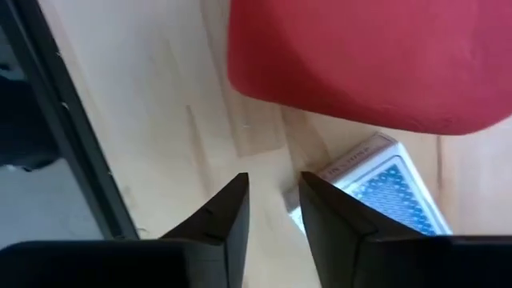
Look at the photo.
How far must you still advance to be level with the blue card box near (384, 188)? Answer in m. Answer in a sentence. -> The approach-axis offset between the TCP and the blue card box near (384, 188) is 0.017m.
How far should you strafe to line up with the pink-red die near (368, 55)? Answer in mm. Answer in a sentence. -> Measured left/right from the fingertips, the pink-red die near (368, 55) sits 13mm right.
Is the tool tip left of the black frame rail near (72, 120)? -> no
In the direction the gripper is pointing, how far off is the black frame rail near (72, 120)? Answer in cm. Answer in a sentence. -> In the pointing direction, the distance still to close between the jaws and the black frame rail near (72, 120) is 3.5cm.
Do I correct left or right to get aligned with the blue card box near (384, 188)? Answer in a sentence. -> The side of the gripper that the blue card box near (384, 188) is on is the right.
